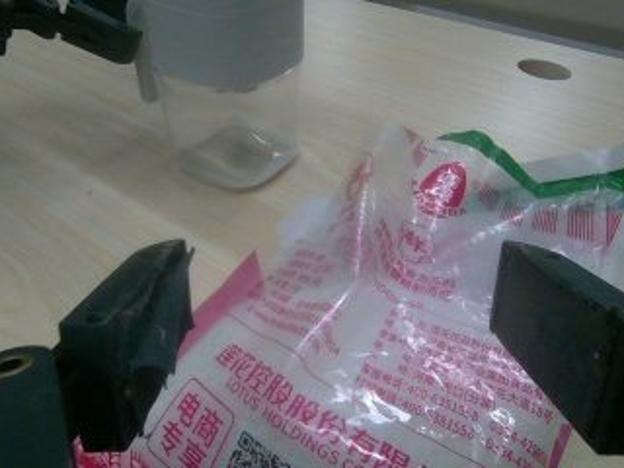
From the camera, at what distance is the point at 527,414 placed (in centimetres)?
13.1

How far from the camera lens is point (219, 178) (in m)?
0.268

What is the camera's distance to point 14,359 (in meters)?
0.060

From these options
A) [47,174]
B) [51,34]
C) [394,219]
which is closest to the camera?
[394,219]

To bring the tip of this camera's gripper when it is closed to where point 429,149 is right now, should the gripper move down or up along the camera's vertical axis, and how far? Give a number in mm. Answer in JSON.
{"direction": "up", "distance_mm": 48}

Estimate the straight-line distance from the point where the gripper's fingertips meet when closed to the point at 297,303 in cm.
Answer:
4.5

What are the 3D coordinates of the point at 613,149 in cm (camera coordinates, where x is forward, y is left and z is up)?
(18.7, -13.1, 3.7)

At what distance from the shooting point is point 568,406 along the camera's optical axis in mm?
77

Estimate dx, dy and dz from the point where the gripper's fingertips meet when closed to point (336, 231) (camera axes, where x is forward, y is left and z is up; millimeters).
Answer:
(51, -3, 10)

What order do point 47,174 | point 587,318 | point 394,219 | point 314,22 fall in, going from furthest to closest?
point 314,22, point 47,174, point 394,219, point 587,318

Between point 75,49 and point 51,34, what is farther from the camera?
point 75,49

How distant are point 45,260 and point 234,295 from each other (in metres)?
0.124

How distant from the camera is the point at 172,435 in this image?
14.0 cm

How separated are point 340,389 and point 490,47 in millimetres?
434

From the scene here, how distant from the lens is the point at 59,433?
1.87 inches

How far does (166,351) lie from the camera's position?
0.080 metres

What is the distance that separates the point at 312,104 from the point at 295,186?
0.110 meters

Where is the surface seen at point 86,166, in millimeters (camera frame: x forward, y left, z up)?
(279, 151, 45)

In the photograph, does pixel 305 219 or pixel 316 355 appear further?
pixel 305 219

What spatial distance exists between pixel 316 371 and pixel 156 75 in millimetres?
195

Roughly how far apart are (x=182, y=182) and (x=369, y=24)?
0.335 meters

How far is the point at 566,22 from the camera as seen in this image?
145.7 centimetres

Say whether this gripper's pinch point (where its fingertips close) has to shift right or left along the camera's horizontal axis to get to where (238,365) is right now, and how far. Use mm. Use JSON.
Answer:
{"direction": "left", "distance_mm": 31}

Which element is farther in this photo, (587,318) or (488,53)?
(488,53)

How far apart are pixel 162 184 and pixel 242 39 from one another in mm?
106

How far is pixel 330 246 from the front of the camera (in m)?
0.161

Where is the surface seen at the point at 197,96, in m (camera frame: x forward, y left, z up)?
(0.238, 0.065, 0.078)
